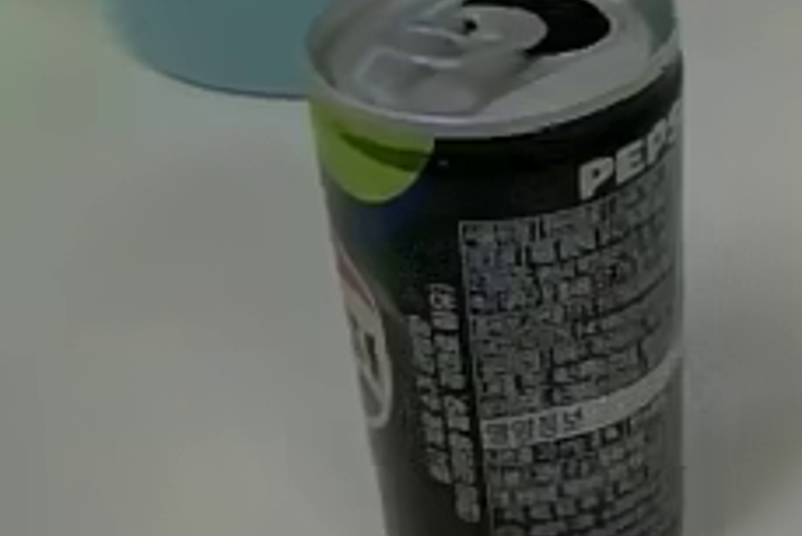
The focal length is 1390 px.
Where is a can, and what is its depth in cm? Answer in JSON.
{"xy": [506, 173], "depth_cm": 17.4}
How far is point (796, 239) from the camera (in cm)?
30.7
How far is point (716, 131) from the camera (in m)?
0.346
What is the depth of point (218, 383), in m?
0.285
